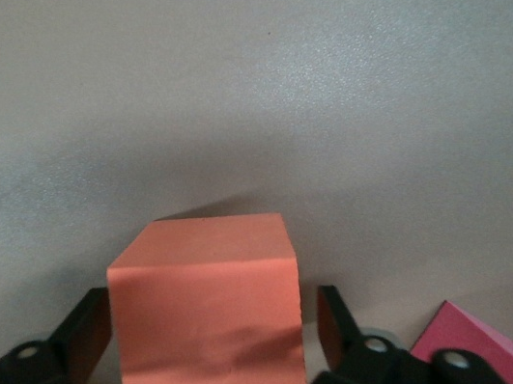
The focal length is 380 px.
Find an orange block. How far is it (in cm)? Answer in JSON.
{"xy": [203, 288], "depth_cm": 12.1}
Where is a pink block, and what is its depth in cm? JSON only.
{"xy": [452, 329], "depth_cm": 16.9}
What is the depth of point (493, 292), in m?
0.180
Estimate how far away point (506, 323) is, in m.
0.181
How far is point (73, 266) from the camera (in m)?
0.183
